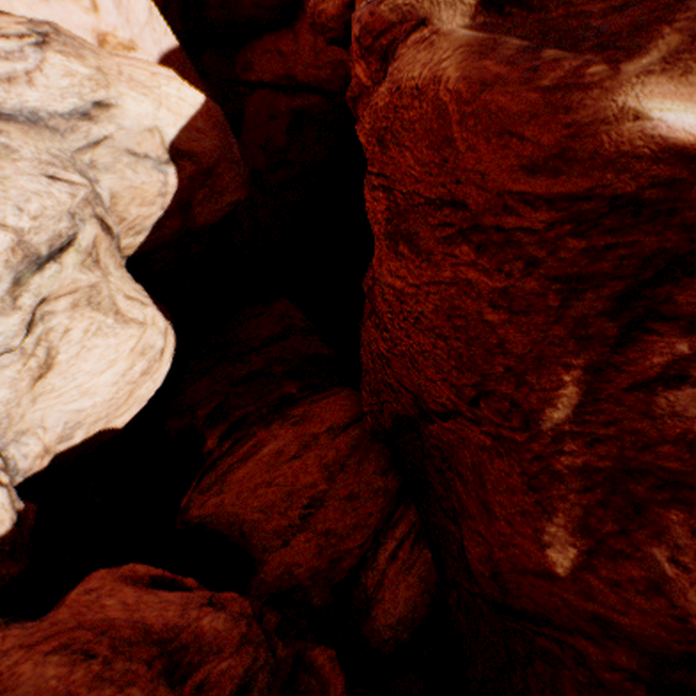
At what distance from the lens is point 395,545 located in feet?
42.0

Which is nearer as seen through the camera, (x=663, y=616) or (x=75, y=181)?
(x=663, y=616)

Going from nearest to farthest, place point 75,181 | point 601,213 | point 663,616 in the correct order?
point 601,213
point 663,616
point 75,181

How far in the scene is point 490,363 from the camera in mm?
7915

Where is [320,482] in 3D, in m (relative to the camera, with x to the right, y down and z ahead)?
(-0.57, 3.08, 13.39)

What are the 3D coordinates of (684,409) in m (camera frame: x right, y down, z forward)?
(4.00, 0.72, 6.37)

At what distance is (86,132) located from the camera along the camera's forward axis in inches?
371

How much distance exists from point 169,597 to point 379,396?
5.93m

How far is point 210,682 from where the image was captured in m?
6.59

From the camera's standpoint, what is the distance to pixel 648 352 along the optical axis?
6379mm

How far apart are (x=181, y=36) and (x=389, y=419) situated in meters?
19.0

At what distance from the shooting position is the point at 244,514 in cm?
1340

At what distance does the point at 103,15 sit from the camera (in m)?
13.4

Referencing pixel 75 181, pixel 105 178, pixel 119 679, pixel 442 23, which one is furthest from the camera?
pixel 105 178

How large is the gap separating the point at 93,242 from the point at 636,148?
8144mm

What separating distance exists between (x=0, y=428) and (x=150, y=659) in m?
4.21

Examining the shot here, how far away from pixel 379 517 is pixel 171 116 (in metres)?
9.39

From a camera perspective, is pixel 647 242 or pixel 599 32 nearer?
pixel 647 242

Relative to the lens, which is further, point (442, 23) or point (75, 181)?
point (442, 23)

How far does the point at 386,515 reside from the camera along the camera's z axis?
518 inches

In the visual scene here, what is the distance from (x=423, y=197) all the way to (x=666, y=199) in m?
3.66

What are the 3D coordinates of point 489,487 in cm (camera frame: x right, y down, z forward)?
(221, 214, 866)

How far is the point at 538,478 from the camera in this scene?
775 cm
